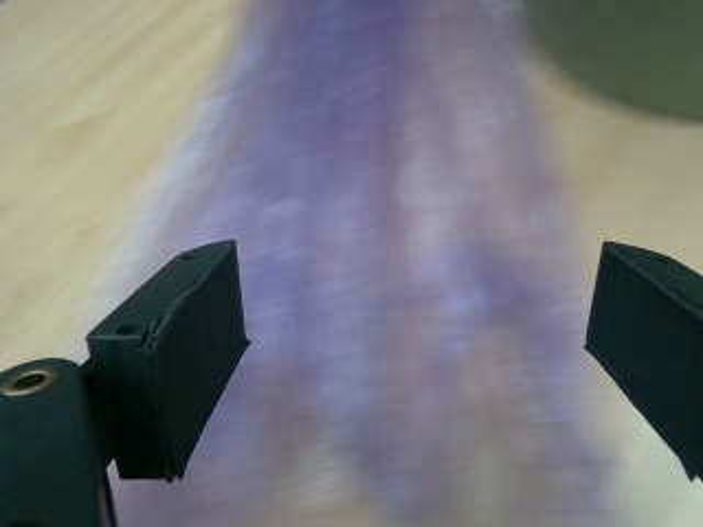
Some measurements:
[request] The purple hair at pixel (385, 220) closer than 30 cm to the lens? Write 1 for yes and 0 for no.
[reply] 1
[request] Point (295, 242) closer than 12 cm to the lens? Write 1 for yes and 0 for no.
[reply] 0
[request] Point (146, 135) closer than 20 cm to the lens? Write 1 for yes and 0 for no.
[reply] 0
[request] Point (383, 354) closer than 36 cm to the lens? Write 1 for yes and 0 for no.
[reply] 1
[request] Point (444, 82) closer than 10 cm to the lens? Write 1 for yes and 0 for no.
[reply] 0
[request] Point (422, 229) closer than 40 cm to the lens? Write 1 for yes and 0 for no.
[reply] 1
